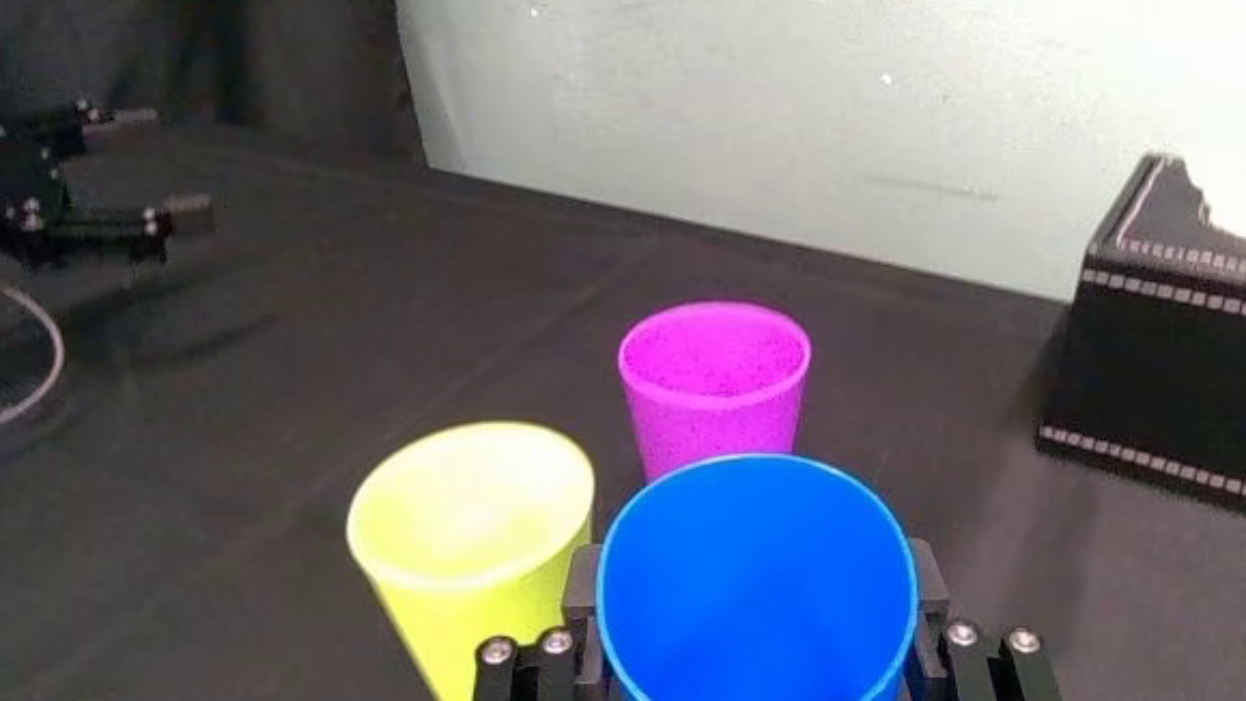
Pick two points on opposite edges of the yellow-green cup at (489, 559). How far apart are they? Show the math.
Physical size ≈ 5.8 cm
Opposite edges: (390, 618), (593, 500)
Size in the image = √((593 - 390)² + (618 - 500)²) = 235 px
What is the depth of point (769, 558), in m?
0.193
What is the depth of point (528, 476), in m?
0.249
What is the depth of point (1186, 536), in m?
0.319
